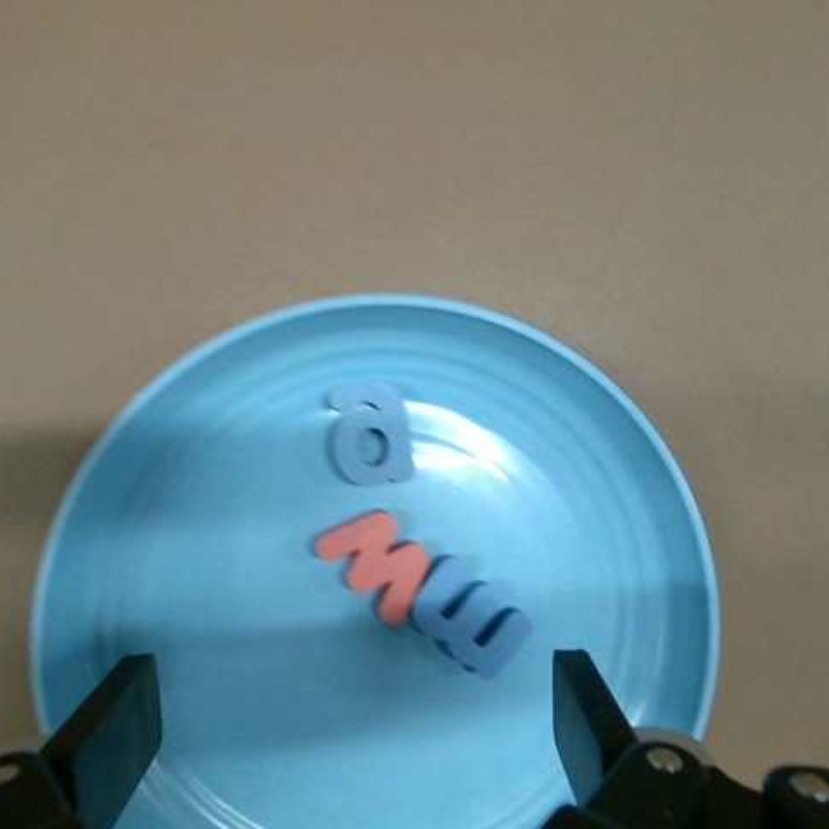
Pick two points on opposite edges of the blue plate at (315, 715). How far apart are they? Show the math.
Real size ≈ 19.1 cm
Opposite edges: (44, 562), (710, 562)
Apparent size = 710 − 44 = 666 px
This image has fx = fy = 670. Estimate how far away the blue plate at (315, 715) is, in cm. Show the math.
Depth = focal length × real size / apparent size = 670 × 19.1 / 666 = 19.2 cm
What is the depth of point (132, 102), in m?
0.208
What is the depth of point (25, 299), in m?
0.205
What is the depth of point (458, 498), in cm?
21.3
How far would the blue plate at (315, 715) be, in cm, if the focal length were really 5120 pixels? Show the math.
Depth = focal length × real size / apparent size = 5120 × 19.1 / 666 = 146.8 cm
